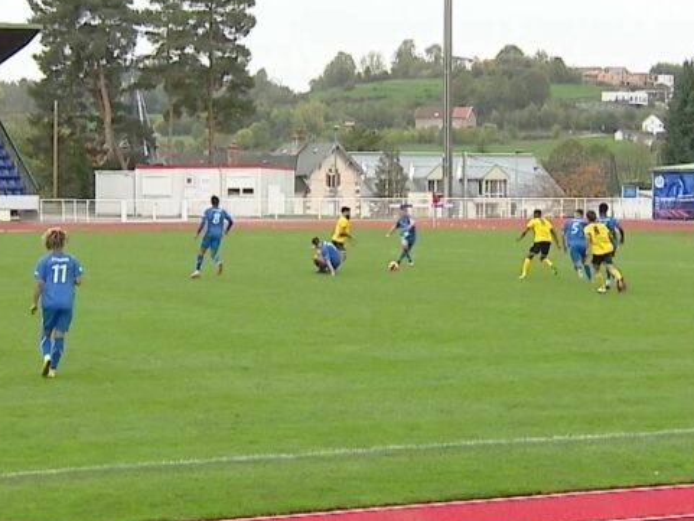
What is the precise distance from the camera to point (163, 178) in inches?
2811

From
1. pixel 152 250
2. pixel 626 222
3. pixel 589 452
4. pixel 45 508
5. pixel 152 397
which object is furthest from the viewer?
pixel 626 222

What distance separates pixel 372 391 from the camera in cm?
1479

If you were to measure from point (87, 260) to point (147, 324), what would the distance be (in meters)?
15.0

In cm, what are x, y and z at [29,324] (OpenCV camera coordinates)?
(-438, 87, 2029)

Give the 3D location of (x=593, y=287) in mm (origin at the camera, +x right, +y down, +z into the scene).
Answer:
(4509, 500, 26860)

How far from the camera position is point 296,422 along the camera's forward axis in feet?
43.0

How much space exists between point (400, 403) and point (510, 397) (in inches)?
45.3

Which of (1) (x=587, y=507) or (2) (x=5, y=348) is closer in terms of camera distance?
(1) (x=587, y=507)

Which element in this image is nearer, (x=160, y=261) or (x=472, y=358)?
(x=472, y=358)

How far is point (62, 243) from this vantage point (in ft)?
50.9

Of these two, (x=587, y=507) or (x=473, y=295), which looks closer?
(x=587, y=507)

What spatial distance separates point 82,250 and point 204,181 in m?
31.1

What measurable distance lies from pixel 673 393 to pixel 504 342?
13.2 feet

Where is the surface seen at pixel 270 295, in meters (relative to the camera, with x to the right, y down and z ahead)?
(-1.31, 0.59, 25.14)

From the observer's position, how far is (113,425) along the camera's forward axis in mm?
12895

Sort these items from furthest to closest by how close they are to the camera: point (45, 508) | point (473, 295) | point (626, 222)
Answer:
point (626, 222) > point (473, 295) > point (45, 508)

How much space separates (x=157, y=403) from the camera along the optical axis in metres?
14.0

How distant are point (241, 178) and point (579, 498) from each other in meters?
62.6

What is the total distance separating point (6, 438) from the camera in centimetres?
1233

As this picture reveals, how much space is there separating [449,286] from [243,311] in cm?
597

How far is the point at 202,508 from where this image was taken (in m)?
9.85

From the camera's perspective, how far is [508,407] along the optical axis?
13.9 meters
